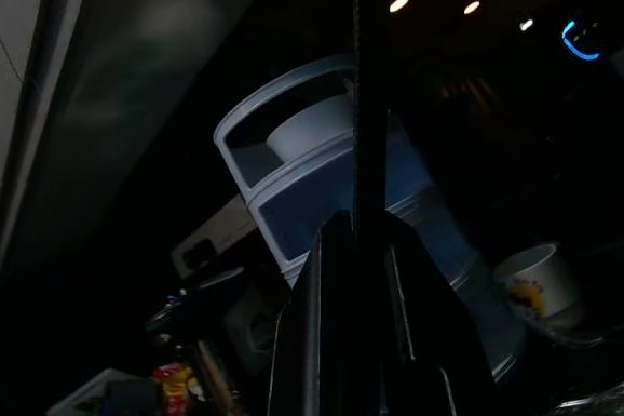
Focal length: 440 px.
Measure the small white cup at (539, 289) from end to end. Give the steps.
Real size ≈ 10.3 cm
Edge pixels: (520, 251), (559, 326)
Size in pixels = √((559 − 520)² + (326 − 251)²) = 85 px
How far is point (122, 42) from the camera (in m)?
0.601
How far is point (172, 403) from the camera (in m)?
0.940
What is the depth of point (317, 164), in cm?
50.9
